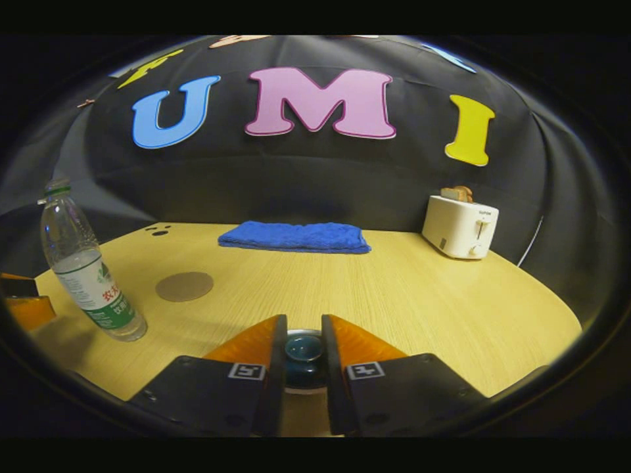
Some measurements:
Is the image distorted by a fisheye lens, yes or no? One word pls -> Yes
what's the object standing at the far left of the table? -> A clear plastic bottle
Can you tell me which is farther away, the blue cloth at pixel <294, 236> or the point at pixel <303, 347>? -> blue cloth
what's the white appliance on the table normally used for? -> Toasting bread
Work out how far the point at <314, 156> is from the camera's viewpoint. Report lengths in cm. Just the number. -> 54.7
